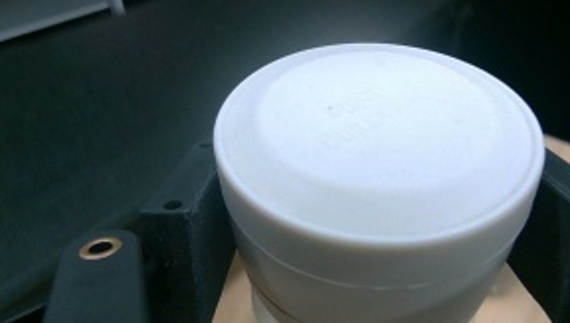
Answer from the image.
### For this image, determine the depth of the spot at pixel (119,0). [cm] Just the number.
195.1

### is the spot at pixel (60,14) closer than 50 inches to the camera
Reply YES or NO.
NO

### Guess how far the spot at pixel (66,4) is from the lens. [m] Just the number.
1.864

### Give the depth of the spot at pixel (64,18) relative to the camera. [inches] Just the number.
73.9

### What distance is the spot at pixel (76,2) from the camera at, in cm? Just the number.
188.8

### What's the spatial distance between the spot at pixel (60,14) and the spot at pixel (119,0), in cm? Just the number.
24.6

